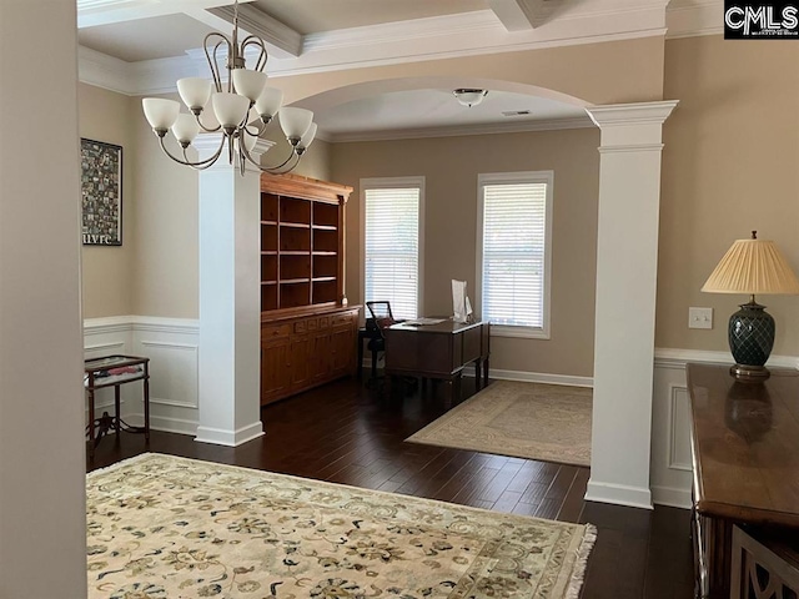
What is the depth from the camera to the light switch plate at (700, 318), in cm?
373.8
